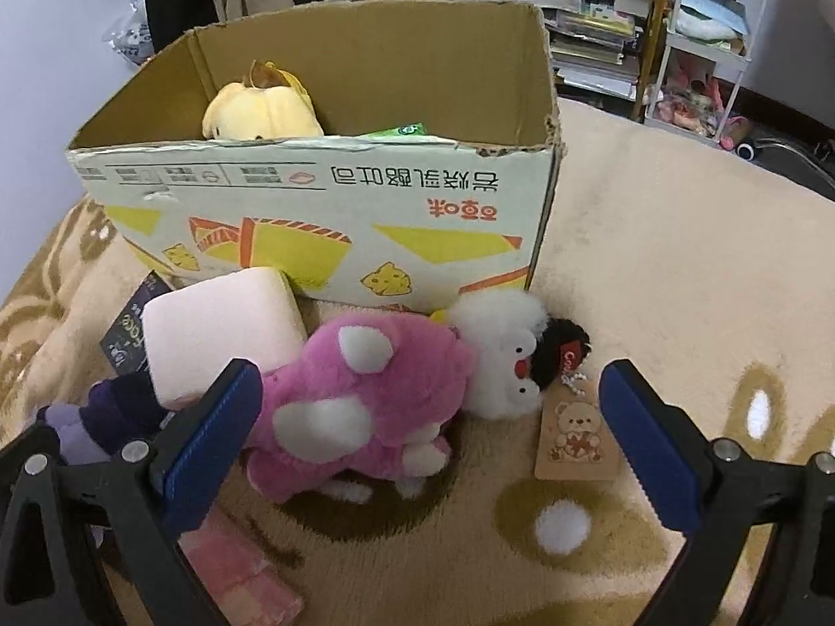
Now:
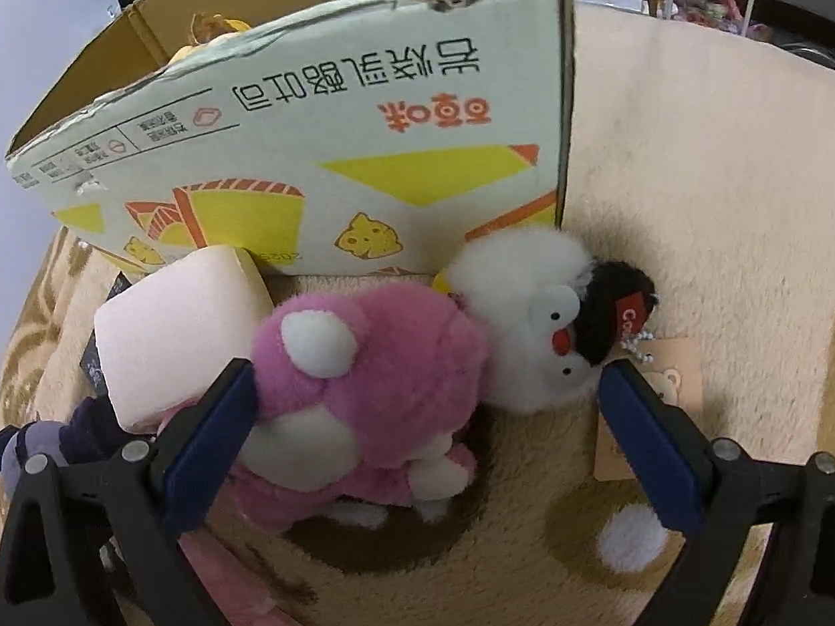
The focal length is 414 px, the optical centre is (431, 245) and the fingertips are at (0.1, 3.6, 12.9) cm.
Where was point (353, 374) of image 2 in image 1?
[386, 372]
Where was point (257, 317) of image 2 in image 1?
[296, 326]
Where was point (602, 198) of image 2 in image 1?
[561, 271]
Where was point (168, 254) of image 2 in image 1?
[208, 264]
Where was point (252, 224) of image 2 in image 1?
[300, 255]
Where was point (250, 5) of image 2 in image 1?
[297, 61]
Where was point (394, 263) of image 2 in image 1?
[400, 301]
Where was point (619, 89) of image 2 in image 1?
[589, 182]
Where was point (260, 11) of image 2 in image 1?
[308, 69]
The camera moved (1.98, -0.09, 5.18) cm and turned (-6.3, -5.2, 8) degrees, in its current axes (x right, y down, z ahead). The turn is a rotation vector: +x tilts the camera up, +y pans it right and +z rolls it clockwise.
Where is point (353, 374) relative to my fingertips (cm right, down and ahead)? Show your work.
Same point in image 1: (386, 372)
Lens distortion: small
Corrected for the turn = (386, 372) rotated by (6.3, 5.2, -8) degrees = (439, 326)
Shift in x = 439 − 353 = 86 px
Pixels from centre = 439 − 431 = 8 px
Depth = (focal length × move right − pixels from centre × move ahead) / shift = (414 × 1.98 − 8 × 5.18) / 86 = (819.72 − 41.44) / 86 = 778.28 / 86 = 9.0 cm
Right of the camera ≈ -1.8 cm
Down from the camera ≈ 3.0 cm
From the fingertips = (right, down, depth) − fingertips = (-1.8, 3.0, 9.0) − (0.1, 3.6, 12.9) = (-1.9, -0.6, -3.9) cm
Between the fingers? maybe
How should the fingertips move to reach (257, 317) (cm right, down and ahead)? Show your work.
Same point in image 1: (296, 326)
Lens distortion: small
Corrected for the turn = (296, 326) rotated by (6.3, 5.2, -8) degrees = (347, 293)
Shift in x = 347 − 257 = 90 px
Pixels from centre = 347 − 431 = -84 px
Depth = (focal length × move right − pixels from centre × move ahead) / shift = (414 × 1.98 − (-84) × 5.18) / 90 = (819.72 − (-435.12)) / 90 = 1254.84 / 90 = 13.9 cm
Right of the camera ≈ -6.4 cm
Down from the camera ≈ 2.6 cm
From the fingertips = (right, down, depth) − fingertips = (-6.4, 2.6, 13.9) − (0.1, 3.6, 12.9) = (-6.5, -1.0, 1.0) cm
Between the fingers? no
